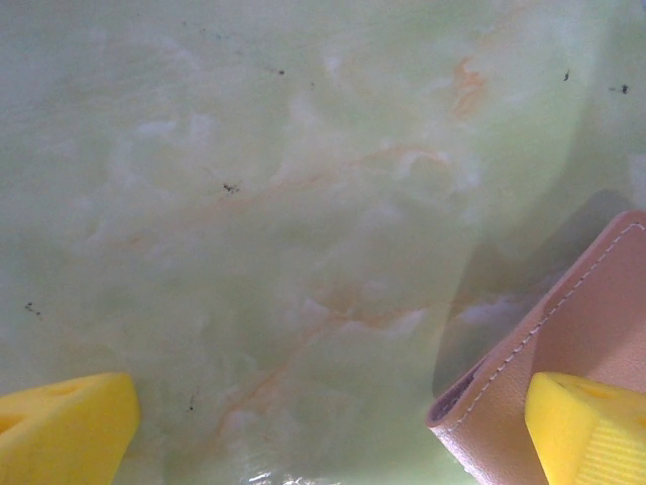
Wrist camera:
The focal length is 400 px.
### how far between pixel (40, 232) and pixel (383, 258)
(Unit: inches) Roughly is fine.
3 inches

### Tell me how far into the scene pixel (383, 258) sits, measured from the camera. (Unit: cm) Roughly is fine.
10 centimetres

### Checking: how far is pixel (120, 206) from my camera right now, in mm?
92 millimetres

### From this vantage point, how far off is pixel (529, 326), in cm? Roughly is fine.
9 centimetres

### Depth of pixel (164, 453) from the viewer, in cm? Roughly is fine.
9 centimetres

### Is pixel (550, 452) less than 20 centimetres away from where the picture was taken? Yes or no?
yes

